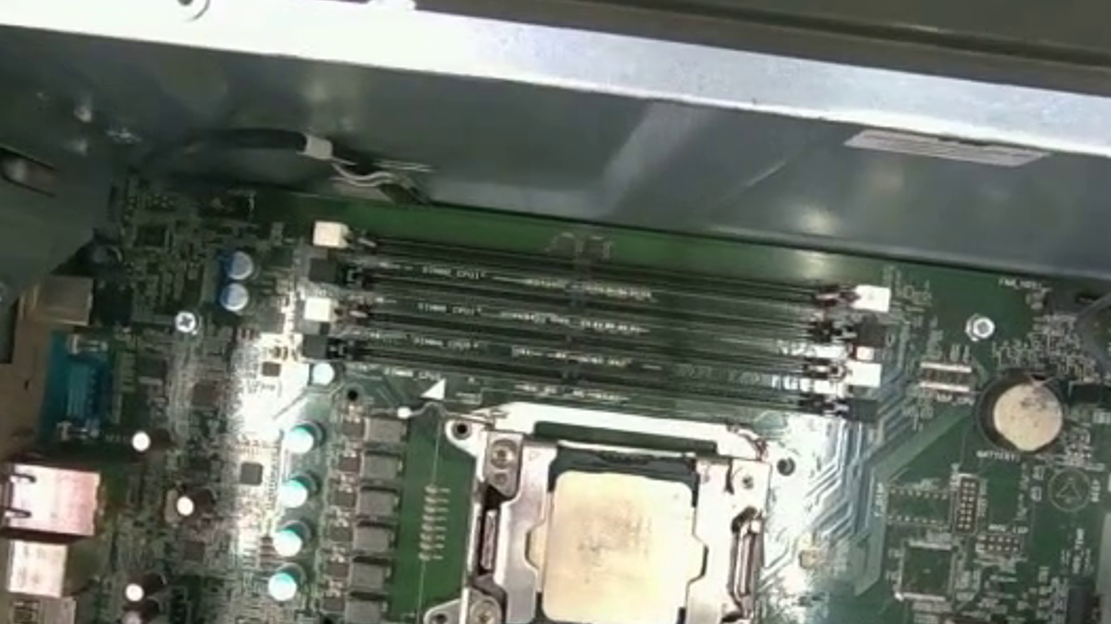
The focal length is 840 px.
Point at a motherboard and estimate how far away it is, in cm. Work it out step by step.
Pixel: (358, 436)
Edge pixels: (13, 500), (1095, 560)
Size in pixels = √((1095 − 13)² + (560 − 500)²) = 1084 px
Physical size ≈ 30.5 cm
Distance from the camera = focal length × physical size / size in pixels = 840 × 30.5 / 1084 = 23.6 cm
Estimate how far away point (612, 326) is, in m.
0.243
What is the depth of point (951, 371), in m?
0.245
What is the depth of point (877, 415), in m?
0.245
